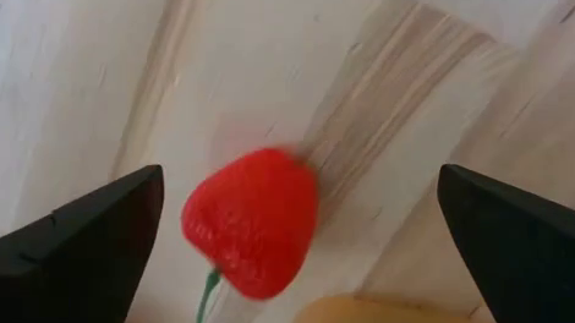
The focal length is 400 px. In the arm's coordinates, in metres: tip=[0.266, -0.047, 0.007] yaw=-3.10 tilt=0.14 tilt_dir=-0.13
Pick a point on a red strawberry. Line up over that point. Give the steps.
Red strawberry: pixel (252, 206)
Spot straight below the gripper: (308, 145)
Offset right in the image ≈ -0.014 m
Offset up in the image ≈ -0.007 m
Image right, in the arm's axes = (cos(yaw), sin(yaw)) = (cos(-3.10), sin(-3.10)) = (-0.999, -0.042)
Image up, in the arm's axes = (-sin(yaw), cos(yaw)) = (0.042, -0.999)
Move = offset right · image right + offset up · image up = -0.014 · (-0.999, -0.042) + (-0.007) · (0.042, -0.999) = (0.014, 0.008) m
New position = tip + move = (0.266, -0.047) + (0.014, 0.008) = (0.280, -0.039) m
Length of the move = √(0.014² + 0.008²) = 0.016 m
Lined up before moving (within 0.02 m)? 0.016 < 0.02, so yes
